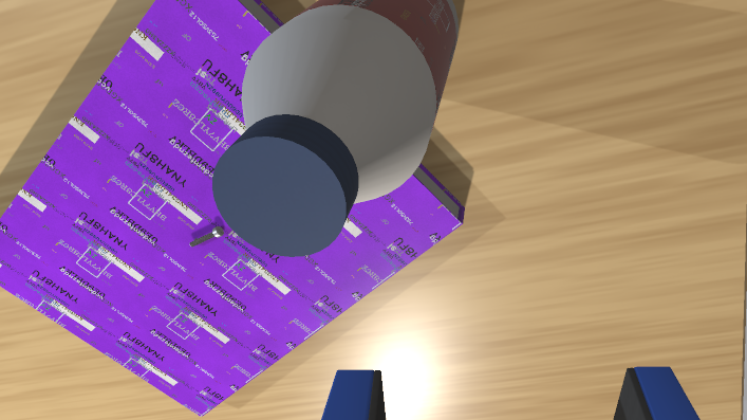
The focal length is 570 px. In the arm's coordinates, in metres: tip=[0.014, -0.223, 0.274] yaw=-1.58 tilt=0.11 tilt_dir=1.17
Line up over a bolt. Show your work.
Bolt: pixel (215, 232)
Where the gripper would land: (504, 69)
Gap right in the image ≈ -0.151 m
Gap up in the image ≈ -0.083 m
Image right, in the arm's axes = (cos(yaw), sin(yaw)) = (cos(-1.58), sin(-1.58)) = (-0.009, -1.000)
Image up, in the arm's axes = (-sin(yaw), cos(yaw)) = (1.000, -0.009)
Move = gap right × image right + gap up × image up = -0.151 × (-0.009, -1.000) + (-0.083) × (1.000, -0.009) = (-0.082, 0.152) m
New position = tip + move = (0.014, -0.223) + (-0.082, 0.152) = (-0.068, -0.071) m
Distance to move = √((-0.082)² + 0.152²) = 0.173 m
Lined up before the move (within 0.02 m)? 0.173 ≥ 0.02, so no
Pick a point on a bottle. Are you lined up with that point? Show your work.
Bottle: pixel (335, 112)
Where the gripper would land: (504, 69)
Gap right in the image ≈ -0.041 m
Gap up in the image ≈ 0.030 m (measured parallel to the ground, though from here the point appears below the landing spot)
Image right, in the arm's axes = (cos(yaw), sin(yaw)) = (cos(-1.58), sin(-1.58)) = (-0.009, -1.000)
Image up, in the arm's axes = (-sin(yaw), cos(yaw)) = (1.000, -0.009)
Move = gap right × image right + gap up × image up = -0.041 × (-0.009, -1.000) + 0.030 × (1.000, -0.009) = (0.030, 0.041) m
New position = tip + move = (0.014, -0.223) + (0.030, 0.041) = (0.044, -0.182) m
Distance to move = √(0.030² + 0.041²) = 0.051 m
Lined up (within 0.02 m)? 0.051 ≥ 0.02, so no
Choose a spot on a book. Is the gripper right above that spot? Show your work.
Book: pixel (156, 200)
Where the gripper would land: (504, 69)
Gap right in the image ≈ -0.182 m
Gap up in the image ≈ -0.069 m
Image right, in the arm's axes = (cos(yaw), sin(yaw)) = (cos(-1.58), sin(-1.58)) = (-0.009, -1.000)
Image up, in the arm's axes = (-sin(yaw), cos(yaw)) = (1.000, -0.009)
Move = gap right × image right + gap up × image up = -0.182 × (-0.009, -1.000) + (-0.069) × (1.000, -0.009) = (-0.067, 0.183) m
New position = tip + move = (0.014, -0.223) + (-0.067, 0.183) = (-0.053, -0.040) m
Distance to move = √((-0.067)² + 0.183²) = 0.195 m
Lined up (within 0.02 m)? 0.195 ≥ 0.02, so no
